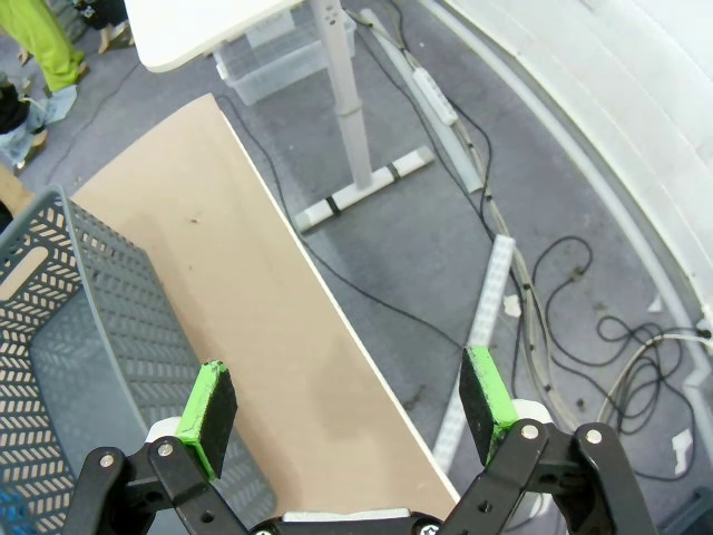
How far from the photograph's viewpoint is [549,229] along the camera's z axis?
3.933ft

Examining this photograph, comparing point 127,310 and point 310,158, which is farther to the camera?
point 310,158

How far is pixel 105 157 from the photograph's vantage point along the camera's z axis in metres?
1.492

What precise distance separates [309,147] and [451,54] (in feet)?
2.292

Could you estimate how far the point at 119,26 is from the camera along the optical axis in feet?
5.754

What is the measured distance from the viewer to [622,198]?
1.166 metres

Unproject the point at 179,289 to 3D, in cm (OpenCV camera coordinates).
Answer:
(-15.8, 1.1, 34.0)

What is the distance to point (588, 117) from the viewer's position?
3.759 ft

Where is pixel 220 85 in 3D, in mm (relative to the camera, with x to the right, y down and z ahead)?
(-569, -803, 1497)

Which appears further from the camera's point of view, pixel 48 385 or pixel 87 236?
pixel 48 385

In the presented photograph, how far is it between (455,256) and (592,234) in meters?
0.485

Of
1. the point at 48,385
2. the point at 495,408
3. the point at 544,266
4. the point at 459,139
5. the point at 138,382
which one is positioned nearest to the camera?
the point at 495,408

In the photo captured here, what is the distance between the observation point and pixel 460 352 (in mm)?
1150

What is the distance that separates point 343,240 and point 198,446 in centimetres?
119.1

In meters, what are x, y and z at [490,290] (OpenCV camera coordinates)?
(0.397, 0.039, 1.151)

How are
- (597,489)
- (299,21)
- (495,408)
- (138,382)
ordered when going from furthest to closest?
(299,21)
(138,382)
(495,408)
(597,489)

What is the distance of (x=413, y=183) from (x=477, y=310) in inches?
18.03

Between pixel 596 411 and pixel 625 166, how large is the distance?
79.7 centimetres

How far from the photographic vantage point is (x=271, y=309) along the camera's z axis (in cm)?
32.5

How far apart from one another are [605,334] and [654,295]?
249mm

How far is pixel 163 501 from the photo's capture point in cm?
8.5

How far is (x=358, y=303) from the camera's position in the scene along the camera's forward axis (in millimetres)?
1221

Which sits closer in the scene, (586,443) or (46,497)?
(586,443)
